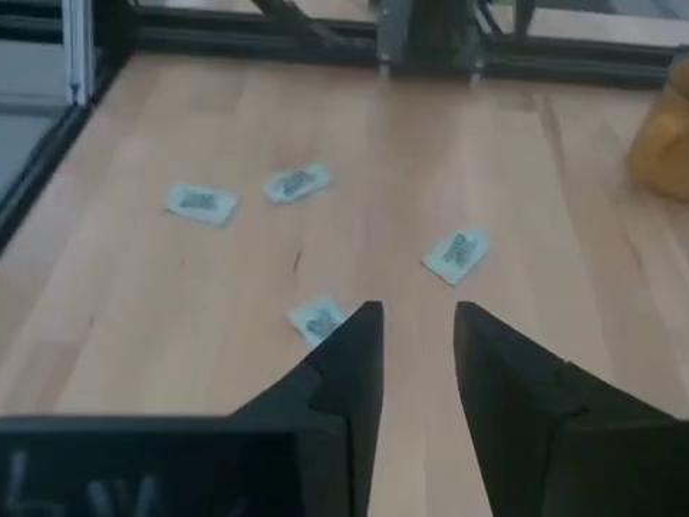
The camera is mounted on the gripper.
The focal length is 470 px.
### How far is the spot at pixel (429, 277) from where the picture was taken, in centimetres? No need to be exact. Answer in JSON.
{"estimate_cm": 37}

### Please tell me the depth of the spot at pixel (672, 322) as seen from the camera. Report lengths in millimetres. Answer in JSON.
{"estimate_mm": 350}

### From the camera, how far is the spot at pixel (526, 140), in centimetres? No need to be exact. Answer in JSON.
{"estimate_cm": 49}

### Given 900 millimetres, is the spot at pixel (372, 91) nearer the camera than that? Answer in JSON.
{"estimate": true}

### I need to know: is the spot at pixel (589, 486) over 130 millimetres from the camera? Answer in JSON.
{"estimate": false}

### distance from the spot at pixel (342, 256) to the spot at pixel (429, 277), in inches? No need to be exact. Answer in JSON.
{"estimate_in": 3}

